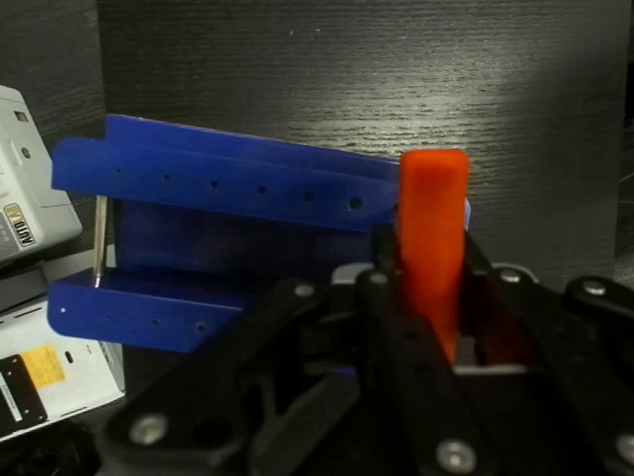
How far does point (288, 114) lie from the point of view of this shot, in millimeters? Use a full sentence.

The distance from the camera to point (288, 114) is 296 mm.

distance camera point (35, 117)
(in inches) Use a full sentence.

The camera is separated from point (35, 117) by 49.8 in.

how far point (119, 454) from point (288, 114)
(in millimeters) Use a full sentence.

A string stretched from point (119, 454) to point (288, 114) would measure 244 mm.

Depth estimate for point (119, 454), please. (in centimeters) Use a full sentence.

The distance between the lens and point (119, 454) is 7.8 cm.

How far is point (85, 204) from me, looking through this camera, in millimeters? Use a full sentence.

From the lens, point (85, 204) is about 1298 mm away.

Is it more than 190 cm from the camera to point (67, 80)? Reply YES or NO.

NO

